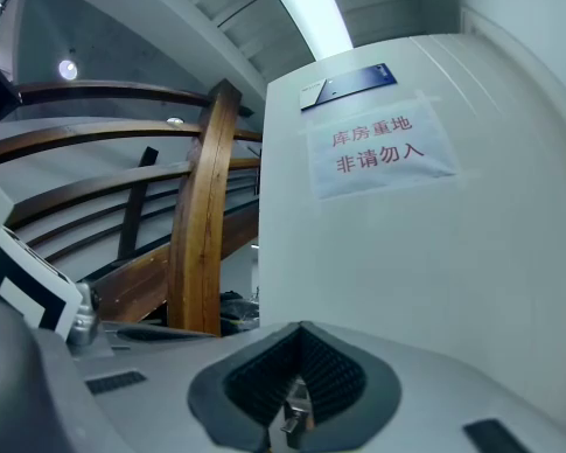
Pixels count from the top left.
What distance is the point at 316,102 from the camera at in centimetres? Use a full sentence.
Along the camera's viewing axis, the point at 316,102 is 44.1 centimeters out.
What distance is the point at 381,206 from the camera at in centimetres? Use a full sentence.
Along the camera's viewing axis, the point at 381,206 is 30.0 centimeters out.
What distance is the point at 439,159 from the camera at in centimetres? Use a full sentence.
Along the camera's viewing axis, the point at 439,159 is 25.6 centimeters out.
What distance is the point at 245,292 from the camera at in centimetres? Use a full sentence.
Along the camera's viewing axis, the point at 245,292 is 259.7 centimeters out.
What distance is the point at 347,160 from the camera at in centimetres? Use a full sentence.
Along the camera's viewing axis, the point at 347,160 is 35.6 centimeters out.
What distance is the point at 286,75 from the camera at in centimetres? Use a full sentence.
Along the camera's viewing axis, the point at 286,75 is 55.8 centimeters out.
